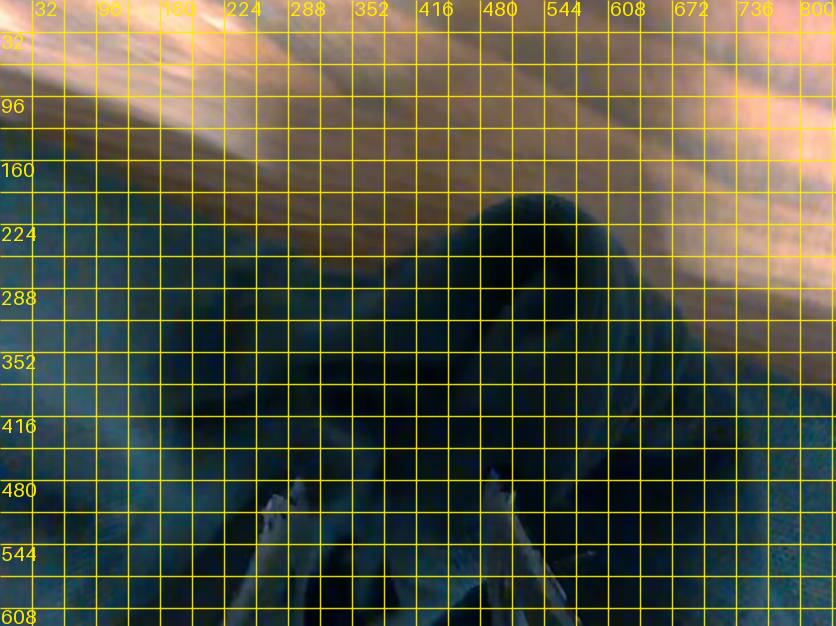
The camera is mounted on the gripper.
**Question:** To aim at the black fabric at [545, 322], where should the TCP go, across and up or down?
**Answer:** Right 28 mm, then up 16 mm

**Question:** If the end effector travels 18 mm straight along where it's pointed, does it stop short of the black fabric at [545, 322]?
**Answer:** Yep

